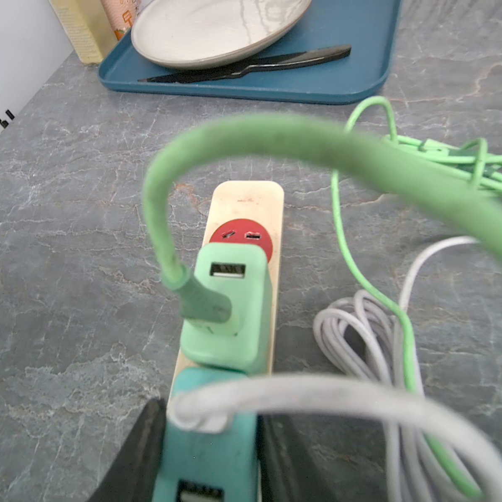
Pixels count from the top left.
* **fingertips → the plate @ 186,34:** 37.3cm
* **the blue tray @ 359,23 approach-axis distance ahead of gripper:** 28.3cm
* **fingertips to the beige power strip @ 242,199:** 1.8cm right, 3.8cm up, 10.2cm forward
* **Up or down in image to aim the gripper at the blue tray:** up
* **the blue tray horizontal side vs hand:** right
